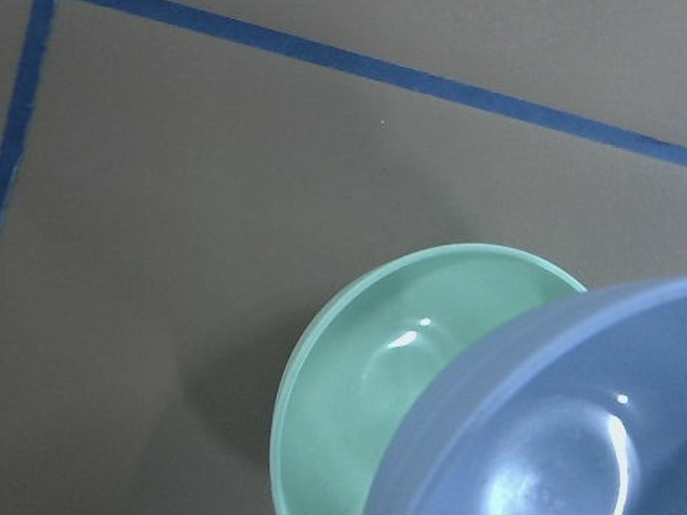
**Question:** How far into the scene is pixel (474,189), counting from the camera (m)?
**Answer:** Around 0.325 metres.

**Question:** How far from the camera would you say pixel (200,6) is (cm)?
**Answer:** Around 28.5 centimetres.

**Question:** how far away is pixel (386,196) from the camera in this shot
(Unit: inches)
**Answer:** Around 12.4 inches.

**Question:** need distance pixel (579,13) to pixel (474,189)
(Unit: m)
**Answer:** Around 0.100 metres.

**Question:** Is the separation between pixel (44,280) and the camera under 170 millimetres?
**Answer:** No.

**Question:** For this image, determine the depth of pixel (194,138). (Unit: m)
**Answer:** Around 0.289 metres.

